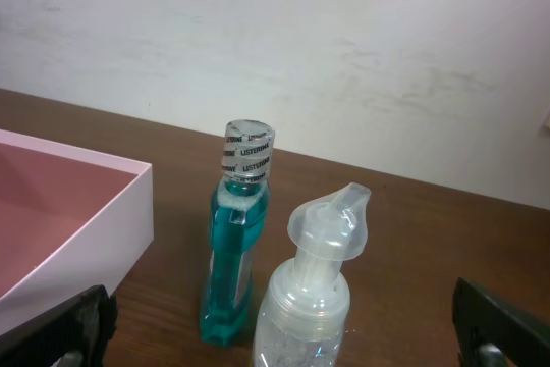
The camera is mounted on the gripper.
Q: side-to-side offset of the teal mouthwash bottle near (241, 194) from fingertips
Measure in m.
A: 0.02 metres left, roughly.
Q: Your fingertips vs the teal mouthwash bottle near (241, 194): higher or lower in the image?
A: In the image, the fingertips appear lower than the teal mouthwash bottle near (241, 194).
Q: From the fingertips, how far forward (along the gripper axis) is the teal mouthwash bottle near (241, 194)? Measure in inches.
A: It's 5 inches.
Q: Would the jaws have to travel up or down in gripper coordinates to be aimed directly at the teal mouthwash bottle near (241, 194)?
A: It's down.
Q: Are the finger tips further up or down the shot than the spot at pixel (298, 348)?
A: The finger tips are further up in the shot.
